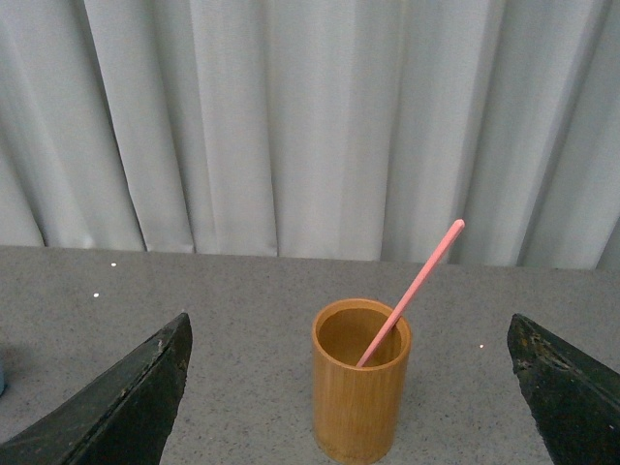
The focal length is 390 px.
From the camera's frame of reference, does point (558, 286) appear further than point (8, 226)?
No

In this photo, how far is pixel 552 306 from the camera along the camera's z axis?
1.760ft

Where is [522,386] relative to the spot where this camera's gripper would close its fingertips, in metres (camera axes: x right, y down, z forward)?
(0.044, 0.014, -0.007)

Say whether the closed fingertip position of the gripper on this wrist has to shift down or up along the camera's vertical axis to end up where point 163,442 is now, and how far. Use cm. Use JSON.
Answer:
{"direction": "down", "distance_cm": 2.3}

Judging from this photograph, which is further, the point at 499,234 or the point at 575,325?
the point at 499,234

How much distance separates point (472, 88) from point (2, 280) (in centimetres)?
73.8

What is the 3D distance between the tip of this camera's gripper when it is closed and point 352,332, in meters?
0.271

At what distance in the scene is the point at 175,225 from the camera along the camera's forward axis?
0.622m

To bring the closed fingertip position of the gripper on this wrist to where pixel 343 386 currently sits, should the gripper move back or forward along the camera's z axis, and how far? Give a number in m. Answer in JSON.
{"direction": "forward", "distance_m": 0.194}

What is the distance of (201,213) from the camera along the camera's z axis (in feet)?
2.048

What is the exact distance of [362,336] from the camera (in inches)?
14.25

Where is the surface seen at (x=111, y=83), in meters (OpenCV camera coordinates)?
(-0.258, -0.199, 0.496)

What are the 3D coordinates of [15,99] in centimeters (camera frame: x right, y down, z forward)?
(-43.4, -20.2, 56.1)

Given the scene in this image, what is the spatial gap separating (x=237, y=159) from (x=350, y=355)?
12.56 inches

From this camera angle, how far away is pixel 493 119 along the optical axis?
0.562 m

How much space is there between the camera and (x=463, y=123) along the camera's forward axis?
0.529 meters

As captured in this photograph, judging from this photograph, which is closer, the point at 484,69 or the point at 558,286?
the point at 484,69

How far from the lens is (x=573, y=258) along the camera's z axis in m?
0.635

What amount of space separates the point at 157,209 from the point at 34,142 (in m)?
0.214

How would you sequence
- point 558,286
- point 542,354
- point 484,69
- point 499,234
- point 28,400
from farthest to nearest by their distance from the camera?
point 499,234 > point 558,286 > point 484,69 > point 28,400 > point 542,354

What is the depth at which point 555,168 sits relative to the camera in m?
0.601

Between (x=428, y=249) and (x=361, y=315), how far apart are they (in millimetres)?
329

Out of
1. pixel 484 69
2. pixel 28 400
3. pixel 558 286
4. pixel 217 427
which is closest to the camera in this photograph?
pixel 217 427

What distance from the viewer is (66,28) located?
486 mm

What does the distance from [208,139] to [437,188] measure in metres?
0.343

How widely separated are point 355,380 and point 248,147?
364 mm

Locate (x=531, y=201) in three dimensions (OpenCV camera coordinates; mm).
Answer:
(337, -55, 584)
